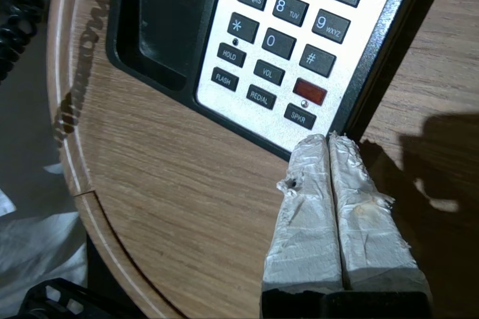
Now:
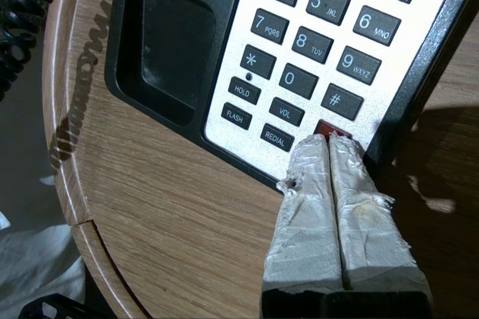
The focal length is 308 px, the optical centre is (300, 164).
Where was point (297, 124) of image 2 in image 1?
[278, 84]
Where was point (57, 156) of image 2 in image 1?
[61, 129]
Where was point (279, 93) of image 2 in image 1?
[262, 55]
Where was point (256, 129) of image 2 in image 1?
[242, 90]
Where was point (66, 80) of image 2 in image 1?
[69, 59]
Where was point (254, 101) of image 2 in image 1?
[240, 64]
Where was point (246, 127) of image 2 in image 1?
[234, 89]
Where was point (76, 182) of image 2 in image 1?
[79, 154]
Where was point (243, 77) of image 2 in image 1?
[230, 42]
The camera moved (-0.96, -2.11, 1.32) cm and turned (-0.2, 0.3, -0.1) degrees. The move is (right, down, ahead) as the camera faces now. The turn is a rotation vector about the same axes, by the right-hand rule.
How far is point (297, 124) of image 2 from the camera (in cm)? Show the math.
Match in image 1: (278, 84)
Lens distortion: small
Without the rotation = (278, 84) rotated by (0.2, -0.3, 0.1) degrees = (276, 83)
Shift in y = 83 - 124 = -41 px
Pixels from centre = 83 - 164 = -81 px
Depth = (focal length · move down - pixels from centre · move ahead) / shift = (308 · (-2.11) - (-81) · 1.32) / (-41) = (-649.88 - (-106.92)) / (-41) = -542.96 / (-41) = 13.2 cm
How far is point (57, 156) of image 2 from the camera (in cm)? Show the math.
Match in image 1: (61, 129)
Lens distortion: too large to triangulate
Depth ≈ 21.5 cm
